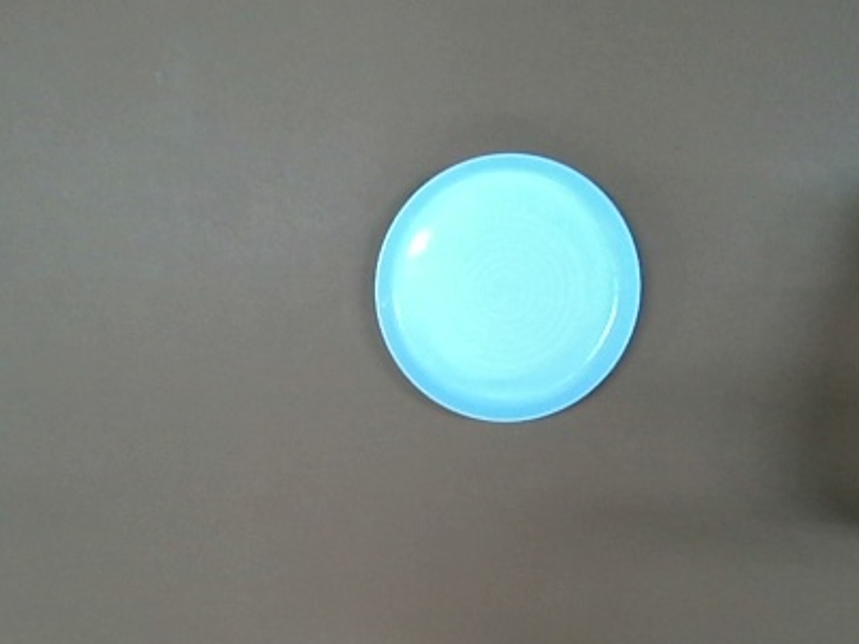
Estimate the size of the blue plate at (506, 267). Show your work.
True size: about 18.5 cm
Edge pixels: (508, 154), (508, 421)
Size in the image = 421 - 154 = 267 px
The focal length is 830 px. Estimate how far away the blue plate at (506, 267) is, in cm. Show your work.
Depth = focal length * true size / size in the image = 830 * 18.5 / 267 = 57.5 cm
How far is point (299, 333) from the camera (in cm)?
61.4
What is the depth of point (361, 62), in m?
0.575
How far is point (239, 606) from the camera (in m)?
0.659
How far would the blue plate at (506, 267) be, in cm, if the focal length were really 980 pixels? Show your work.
Depth = focal length * true size / size in the image = 980 * 18.5 / 267 = 67.9 cm
